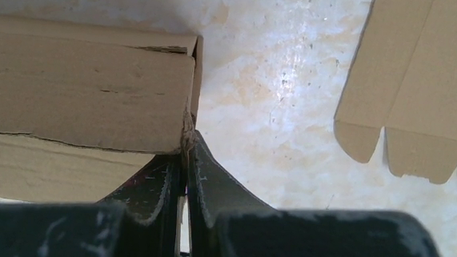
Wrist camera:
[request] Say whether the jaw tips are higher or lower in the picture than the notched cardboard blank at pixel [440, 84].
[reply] Lower
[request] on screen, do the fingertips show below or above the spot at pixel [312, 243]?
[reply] Above
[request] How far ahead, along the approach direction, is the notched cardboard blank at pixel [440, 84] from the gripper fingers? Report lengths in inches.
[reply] 5.1 in
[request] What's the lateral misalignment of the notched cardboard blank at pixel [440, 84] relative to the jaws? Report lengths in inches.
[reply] Right 9.3 in
